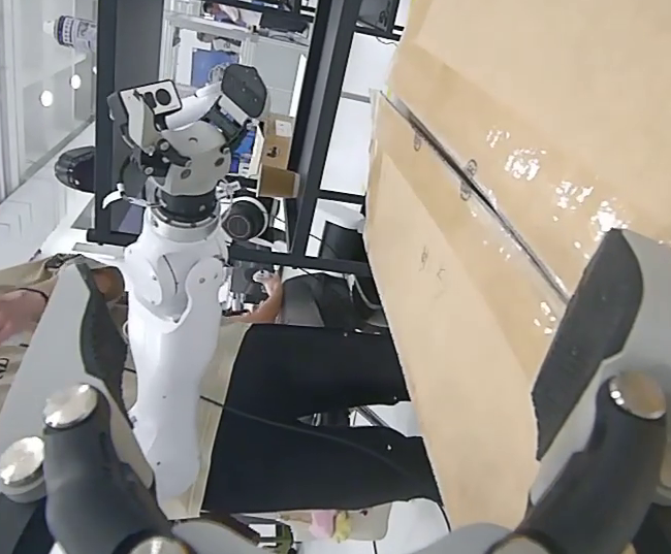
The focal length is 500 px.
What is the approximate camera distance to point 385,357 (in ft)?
3.409

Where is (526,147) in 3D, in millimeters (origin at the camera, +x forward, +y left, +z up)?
(151, -60, 38)

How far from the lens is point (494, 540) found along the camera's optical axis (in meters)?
0.063

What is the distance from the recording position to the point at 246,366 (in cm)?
94.3

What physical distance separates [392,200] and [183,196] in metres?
0.286

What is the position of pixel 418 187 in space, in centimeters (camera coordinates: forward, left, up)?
(23.8, -4.0, 3.9)

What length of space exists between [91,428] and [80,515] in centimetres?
1.2

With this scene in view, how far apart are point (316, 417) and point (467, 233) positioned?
857mm

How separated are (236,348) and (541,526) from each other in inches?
36.30

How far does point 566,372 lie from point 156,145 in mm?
418

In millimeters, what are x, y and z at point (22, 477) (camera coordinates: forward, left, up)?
(79, 46, -30)

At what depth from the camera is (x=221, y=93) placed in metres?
0.479

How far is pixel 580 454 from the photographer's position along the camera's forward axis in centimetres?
6.8

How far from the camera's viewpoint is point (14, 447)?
8.3 centimetres

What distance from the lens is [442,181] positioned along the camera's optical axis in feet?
0.691

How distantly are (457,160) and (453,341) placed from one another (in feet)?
0.234

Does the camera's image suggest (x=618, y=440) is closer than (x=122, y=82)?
Yes

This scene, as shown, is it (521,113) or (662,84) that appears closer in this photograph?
(662,84)

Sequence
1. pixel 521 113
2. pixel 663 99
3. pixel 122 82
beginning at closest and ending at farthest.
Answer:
pixel 663 99 → pixel 521 113 → pixel 122 82

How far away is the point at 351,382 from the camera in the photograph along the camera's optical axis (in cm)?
100.5

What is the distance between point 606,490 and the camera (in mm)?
63

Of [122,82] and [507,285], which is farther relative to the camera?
[122,82]

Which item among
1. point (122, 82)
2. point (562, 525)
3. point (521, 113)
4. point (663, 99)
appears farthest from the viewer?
point (122, 82)
